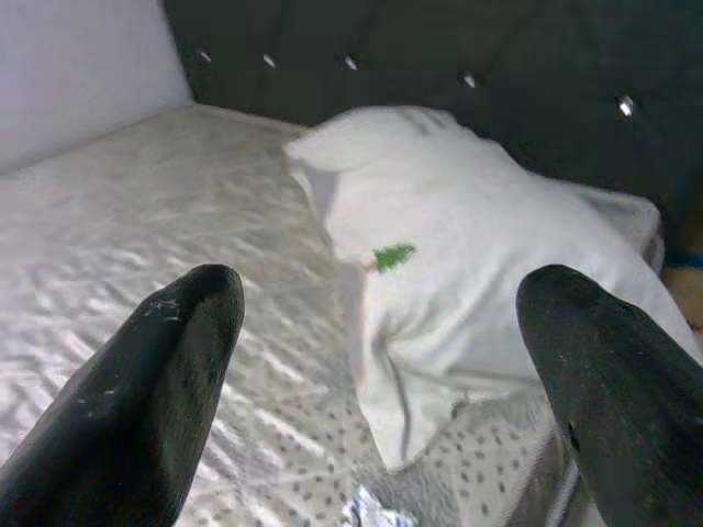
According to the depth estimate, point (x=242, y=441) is 18 inches from the camera.
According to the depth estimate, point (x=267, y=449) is 18 inches from the camera.
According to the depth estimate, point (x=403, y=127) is 26 inches from the camera.
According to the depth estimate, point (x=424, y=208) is 20 inches from the camera.
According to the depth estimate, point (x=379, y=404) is 17 inches from the camera.
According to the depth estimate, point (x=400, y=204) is 21 inches from the camera.
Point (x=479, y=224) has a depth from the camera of 19 inches.
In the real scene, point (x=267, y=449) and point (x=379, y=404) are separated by 5 inches, point to point.
